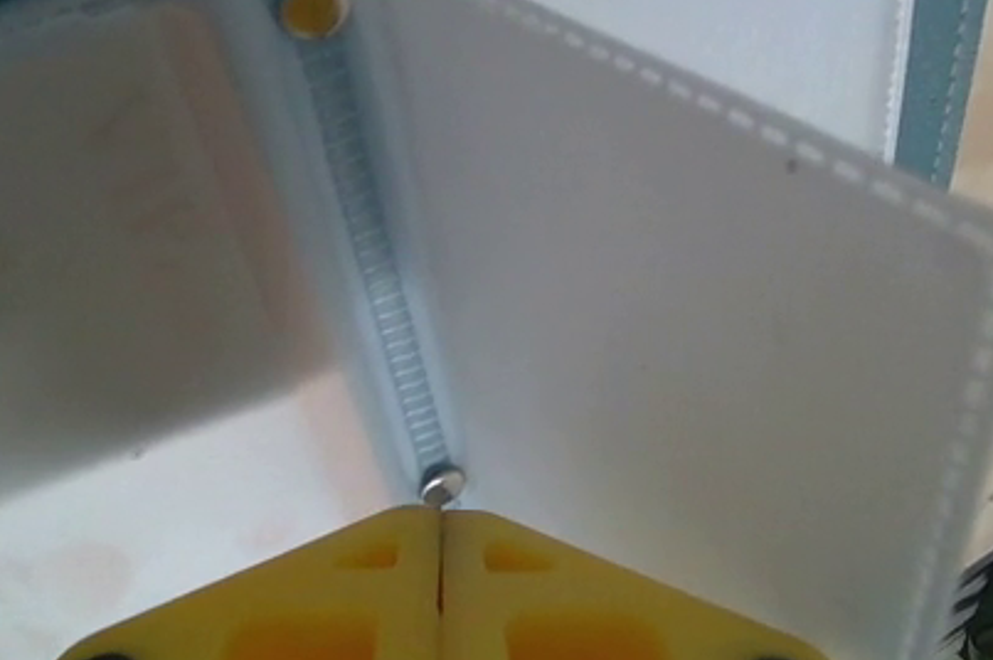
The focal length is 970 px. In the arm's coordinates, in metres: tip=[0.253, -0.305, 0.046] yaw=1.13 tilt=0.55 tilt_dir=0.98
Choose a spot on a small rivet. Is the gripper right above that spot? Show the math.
Small rivet: at (442, 481)
Spot straight below the gripper: (333, 407)
Offset right in the picture ≈ 0.014 m
Offset up in the picture ≈ -0.018 m
Picture right, in the arm's axes = (cos(yaw), sin(yaw)) = (cos(1.13), sin(1.13)) = (0.427, 0.904)
Picture up, in the arm's axes = (-sin(yaw), cos(yaw)) = (-0.904, 0.427)
Move = offset right × picture right + offset up × picture up = 0.014 × (0.427, 0.904) + (-0.018) × (-0.904, 0.427) = (0.022, 0.005) m
Goal = tip + move = (0.253, -0.305) + (0.022, 0.005) = (0.275, -0.300) m
Length of the move = √(0.022² + 0.005²) = 0.023 m
Lined up (within 0.02 m)? 0.023 ≥ 0.02, so no
